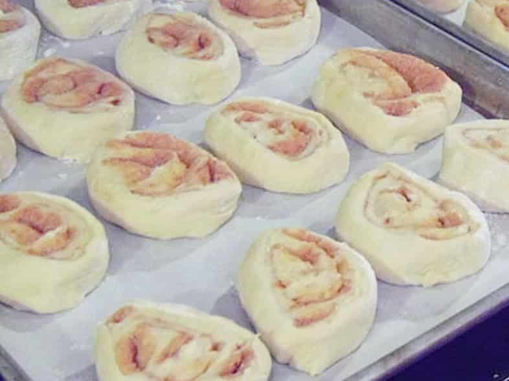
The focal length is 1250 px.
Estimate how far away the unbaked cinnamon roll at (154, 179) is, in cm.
62.6
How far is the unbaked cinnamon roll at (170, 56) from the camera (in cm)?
72.5
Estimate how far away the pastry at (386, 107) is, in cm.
70.1
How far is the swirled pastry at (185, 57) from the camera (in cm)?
72.5
